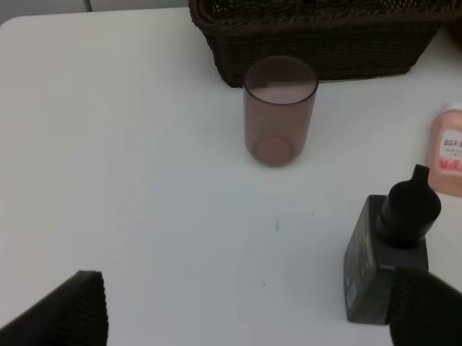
the cup grasp width:
61 mm
the cup longest visible dimension:
105 mm
real distance the pump bottle at [390, 252] to the cup at [281, 109]:
154 mm
